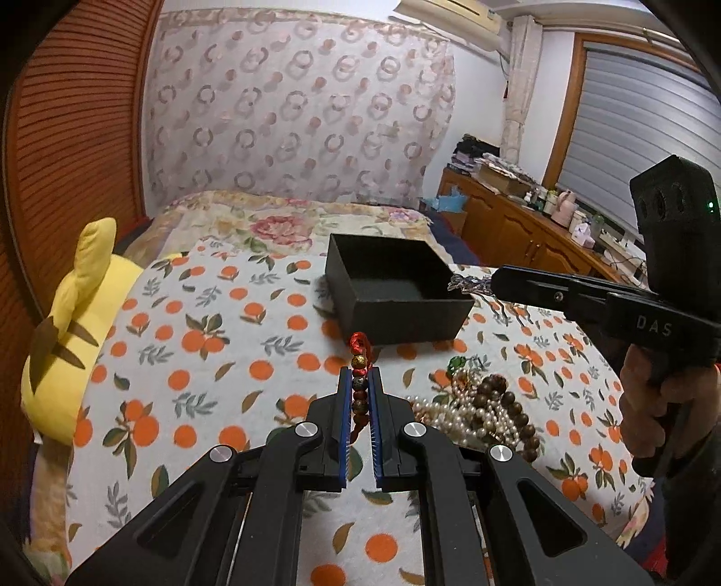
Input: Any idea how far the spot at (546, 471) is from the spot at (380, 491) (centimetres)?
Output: 16.3
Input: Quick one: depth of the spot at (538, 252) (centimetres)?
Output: 133.5
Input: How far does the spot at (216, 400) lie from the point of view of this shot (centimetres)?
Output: 18.8
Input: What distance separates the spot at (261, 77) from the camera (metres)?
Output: 1.313
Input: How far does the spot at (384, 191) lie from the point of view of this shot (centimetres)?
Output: 211.3
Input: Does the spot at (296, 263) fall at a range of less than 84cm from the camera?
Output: yes
